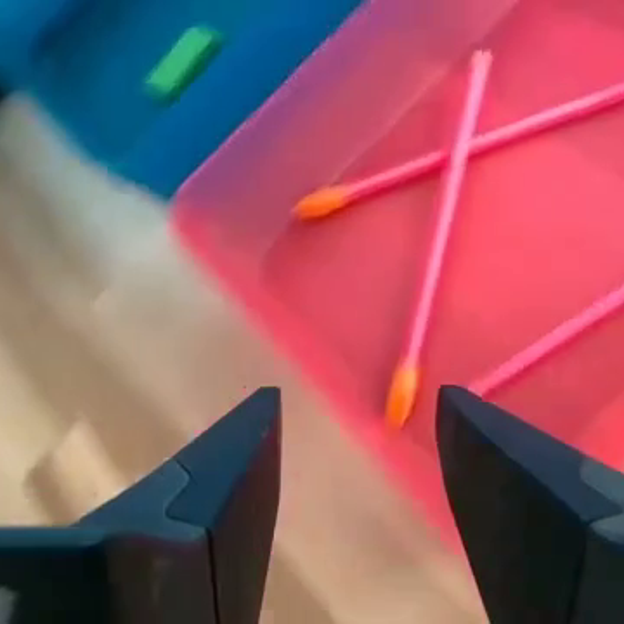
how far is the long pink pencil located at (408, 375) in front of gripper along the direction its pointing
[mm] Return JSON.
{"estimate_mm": 128}
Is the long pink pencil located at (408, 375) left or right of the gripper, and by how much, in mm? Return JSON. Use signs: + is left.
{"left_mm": -32}
